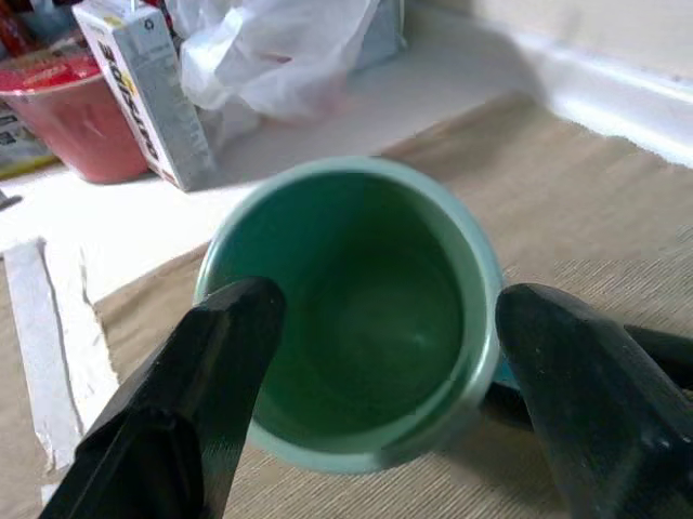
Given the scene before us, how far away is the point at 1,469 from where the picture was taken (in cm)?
19.8

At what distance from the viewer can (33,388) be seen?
0.23 m

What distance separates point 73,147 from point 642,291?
1.225ft

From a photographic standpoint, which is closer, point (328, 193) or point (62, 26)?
point (328, 193)

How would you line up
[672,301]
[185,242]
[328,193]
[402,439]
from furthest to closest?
[185,242] → [672,301] → [328,193] → [402,439]

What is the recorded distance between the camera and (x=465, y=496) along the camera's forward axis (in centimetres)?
16.2

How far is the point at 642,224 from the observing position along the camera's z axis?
23.5cm

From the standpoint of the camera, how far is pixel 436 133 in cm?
32.1

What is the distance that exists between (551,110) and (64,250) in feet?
1.18

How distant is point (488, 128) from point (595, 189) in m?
0.09

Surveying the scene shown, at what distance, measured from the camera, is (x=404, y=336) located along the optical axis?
15.5cm

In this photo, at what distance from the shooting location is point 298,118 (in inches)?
13.70

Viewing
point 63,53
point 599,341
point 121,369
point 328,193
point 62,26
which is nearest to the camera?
point 599,341

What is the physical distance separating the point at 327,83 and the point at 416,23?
0.579ft

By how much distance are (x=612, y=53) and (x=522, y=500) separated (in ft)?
0.92

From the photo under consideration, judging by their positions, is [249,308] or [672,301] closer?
[249,308]

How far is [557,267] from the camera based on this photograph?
0.23 metres

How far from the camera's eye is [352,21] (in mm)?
266

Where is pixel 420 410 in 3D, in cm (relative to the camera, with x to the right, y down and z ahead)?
(1.8, 3.8, 11.1)

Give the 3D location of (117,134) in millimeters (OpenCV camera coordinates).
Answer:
(-168, -93, 315)

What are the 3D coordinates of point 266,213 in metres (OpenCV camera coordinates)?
(-0.025, -0.015, 0.133)

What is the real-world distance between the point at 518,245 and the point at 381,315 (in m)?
0.12
